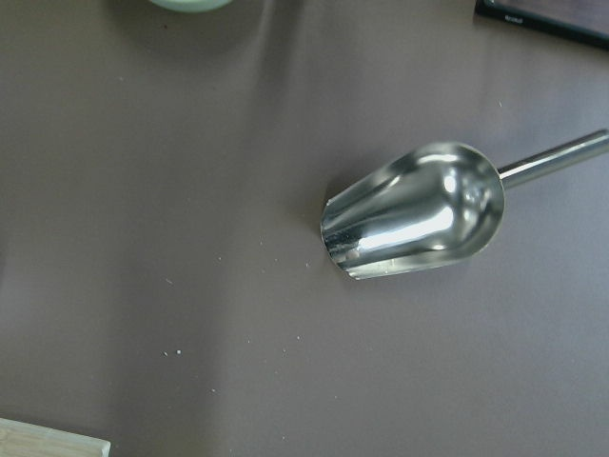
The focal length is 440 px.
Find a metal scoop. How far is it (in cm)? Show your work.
Position in the image: (428, 209)
Edges: (444, 142), (491, 237)
Size in pixels = √((491 − 444)² + (237 − 142)²) = 106 px
Real size ≈ 8.5 cm
Depth = focal length × real size / size in pixels = 440 × 8.5 / 106 = 35.3 cm
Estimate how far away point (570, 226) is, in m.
0.402
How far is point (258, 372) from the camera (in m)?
0.380
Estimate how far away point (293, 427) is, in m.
0.382
